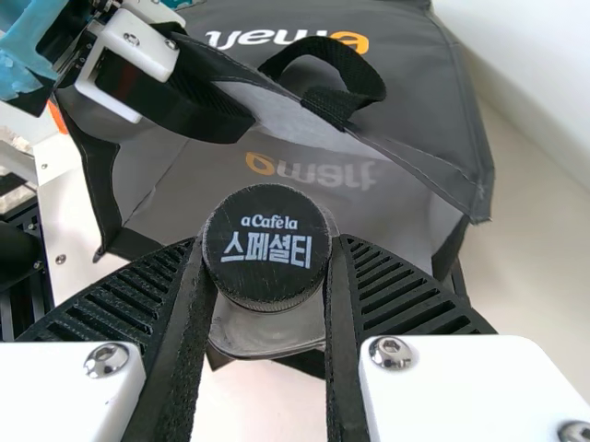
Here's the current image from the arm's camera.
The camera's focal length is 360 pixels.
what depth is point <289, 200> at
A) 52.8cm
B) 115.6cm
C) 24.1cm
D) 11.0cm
D

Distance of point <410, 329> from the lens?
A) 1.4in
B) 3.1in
B

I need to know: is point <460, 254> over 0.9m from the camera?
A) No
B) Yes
A

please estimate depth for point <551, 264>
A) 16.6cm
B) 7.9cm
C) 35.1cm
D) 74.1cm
C

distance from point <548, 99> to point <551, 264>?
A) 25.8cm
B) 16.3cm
B

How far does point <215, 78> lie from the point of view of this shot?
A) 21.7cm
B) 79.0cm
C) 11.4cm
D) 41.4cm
A

